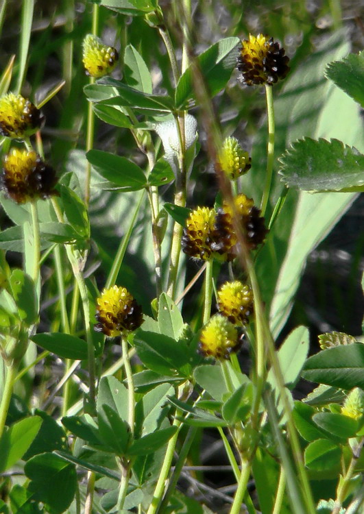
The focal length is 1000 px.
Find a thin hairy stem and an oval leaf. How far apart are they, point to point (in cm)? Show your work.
Thin hairy stem: pixel (269, 150), depth ≈ 24.4 cm
Oval leaf: pixel (210, 70), depth ≈ 25.1 cm
Offset in the image plane ≈ 2.5 cm
Depth offset = 25.1 - 24.4 = 0.7 cm
Total distance = √(offset in the image plane² + depth offset²) = √(2.5² + 0.7²) = 2.6 cm
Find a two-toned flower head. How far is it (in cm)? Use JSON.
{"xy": [244, 219], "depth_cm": 21.9}
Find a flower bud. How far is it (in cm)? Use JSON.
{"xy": [219, 338], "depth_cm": 21.2}
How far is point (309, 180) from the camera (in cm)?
22.3
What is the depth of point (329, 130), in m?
0.308
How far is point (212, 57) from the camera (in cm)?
25.0
